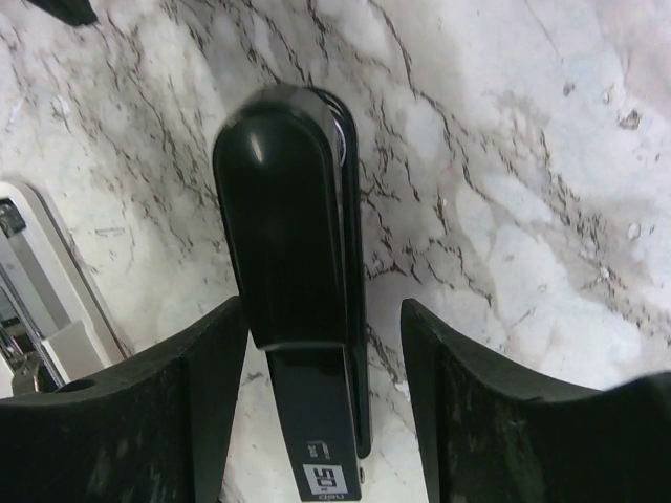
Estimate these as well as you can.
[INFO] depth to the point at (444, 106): 14.9cm
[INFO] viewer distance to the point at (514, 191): 15.5cm
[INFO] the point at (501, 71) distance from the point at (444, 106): 2.3cm
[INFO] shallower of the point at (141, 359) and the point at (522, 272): the point at (141, 359)
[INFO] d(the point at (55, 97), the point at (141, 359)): 12.5cm
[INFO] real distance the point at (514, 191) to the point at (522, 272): 3.3cm
